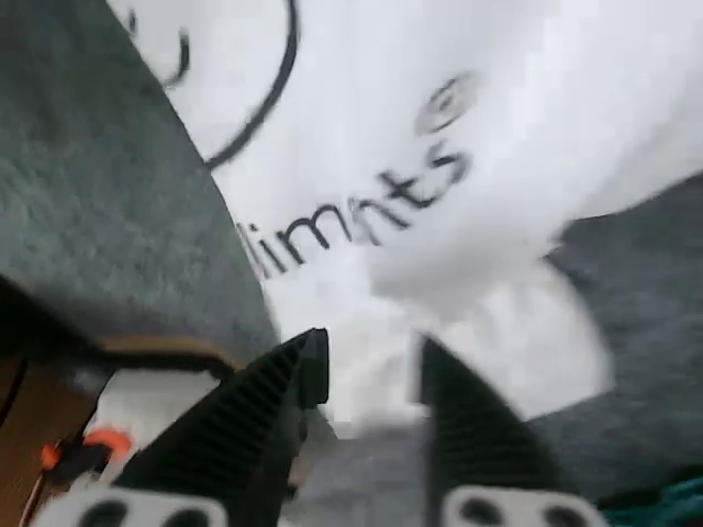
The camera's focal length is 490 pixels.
> How far is point column 656, row 224 from me, looking through this camera?
A: 8.9 centimetres B: 14.9 centimetres
B
> distance from camera to point column 406, row 507?
A: 16.3 centimetres B: 29.0 centimetres
B
> How much greater is the camera distance to point column 132, row 244 than to point column 302, row 69?
A: 8.3 centimetres B: 5.6 centimetres
B
> Camera-to-point column 397, row 421 range?
A: 8.3 centimetres B: 14.0 centimetres C: 23.6 centimetres D: 4.9 centimetres
C
> Distance of point column 109, row 278 from the lens?
A: 11.7 centimetres B: 20.7 centimetres C: 36.6 centimetres
B
> distance camera point column 367, row 485
A: 45.9 centimetres B: 28.1 centimetres
B
> How far is point column 109, row 278 away from point column 397, row 421?
A: 9.8 centimetres B: 4.7 centimetres C: 14.3 centimetres D: 6.8 centimetres
C
